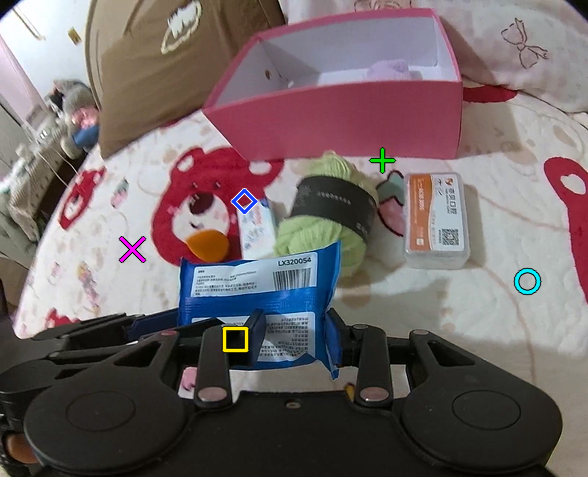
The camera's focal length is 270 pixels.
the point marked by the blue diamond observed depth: 13.7 inches
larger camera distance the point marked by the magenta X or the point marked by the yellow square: the point marked by the magenta X
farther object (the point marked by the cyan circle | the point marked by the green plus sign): the point marked by the green plus sign
